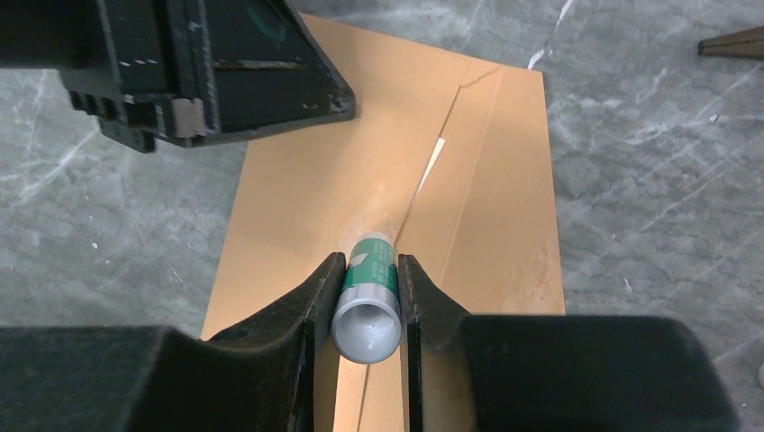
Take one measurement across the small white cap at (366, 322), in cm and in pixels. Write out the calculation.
Physical size ≈ 2.3 cm
Opposite edges: (366, 283), (366, 364)
Apparent size = 364 - 283 = 81 px
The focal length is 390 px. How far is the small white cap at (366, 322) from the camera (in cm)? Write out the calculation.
Depth = focal length · physical size / apparent size = 390 · 2.3 / 81 = 11.1 cm
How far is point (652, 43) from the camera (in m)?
0.178
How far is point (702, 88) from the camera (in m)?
0.178
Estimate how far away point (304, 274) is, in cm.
19.7
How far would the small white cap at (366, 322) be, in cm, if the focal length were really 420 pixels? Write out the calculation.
Depth = focal length · physical size / apparent size = 420 · 2.3 / 81 = 11.9 cm
